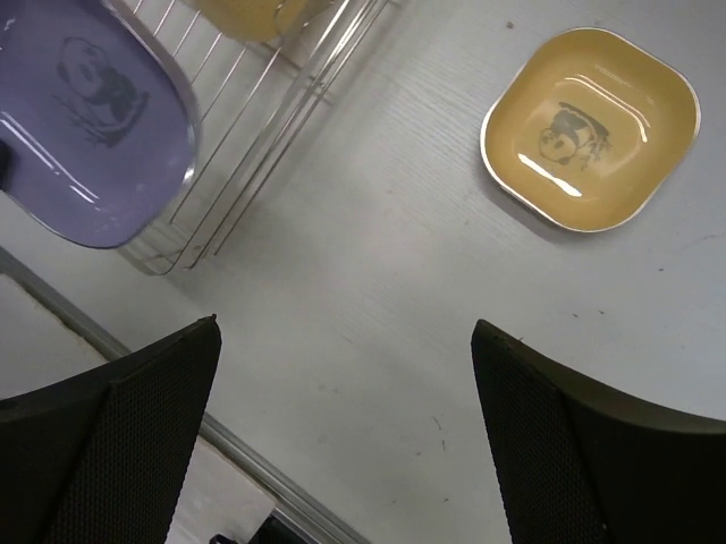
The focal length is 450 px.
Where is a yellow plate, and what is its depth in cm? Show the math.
Position in the image: (596, 119)
Opposite edges: (518, 74), (661, 184)
Apparent span = √((661 - 518)² + (184 - 74)²) = 180 px
Real span ≈ 14.5 cm
Distance from the camera = focal length × real span / apparent span = 450 × 14.5 / 180 = 36.2 cm
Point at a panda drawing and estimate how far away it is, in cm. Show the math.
Position in the image: (573, 135)
Opposite edges: (550, 126), (599, 157)
Apparent span = √((599 - 550)² + (157 - 126)²) = 58 px
Real span ≈ 5.0 cm
Distance from the camera = focal length × real span / apparent span = 450 × 5.0 / 58 = 38.8 cm
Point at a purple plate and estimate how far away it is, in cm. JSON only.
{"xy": [99, 118], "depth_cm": 25.2}
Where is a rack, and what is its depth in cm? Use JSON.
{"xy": [258, 91], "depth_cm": 44.2}
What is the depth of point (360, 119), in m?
0.42
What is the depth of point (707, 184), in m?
0.37
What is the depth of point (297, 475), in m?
0.46
